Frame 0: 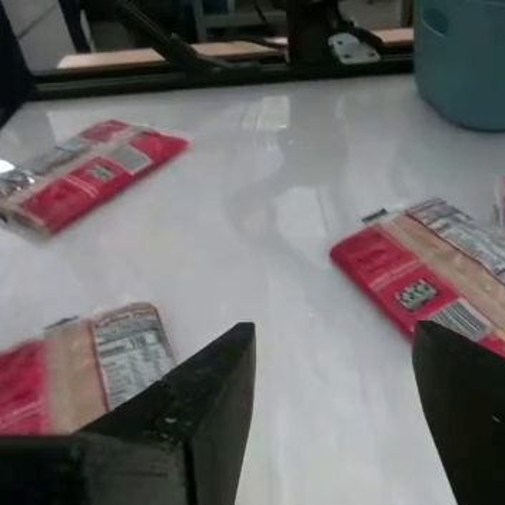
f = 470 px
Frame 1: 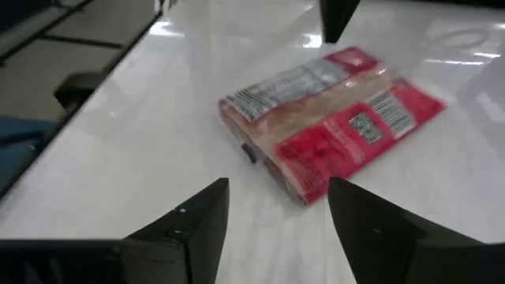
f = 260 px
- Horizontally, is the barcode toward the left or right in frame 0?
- Right
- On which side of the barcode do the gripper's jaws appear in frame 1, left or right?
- Left
